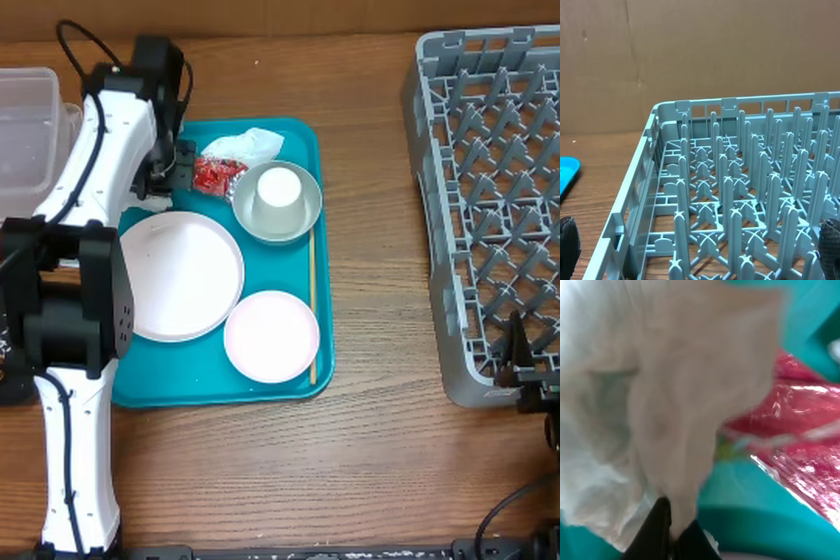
estimated depth of the crumpled white napkin near [616, 412] ... 10.4 centimetres
measured depth of the surface at [693, 539] ... 6.3 centimetres
range the surface at [761, 505] to the surface at [714, 515] ... 2.3 centimetres
deeper object, the red wrapper near [835, 459] vs the teal tray near [750, 514] ... the teal tray
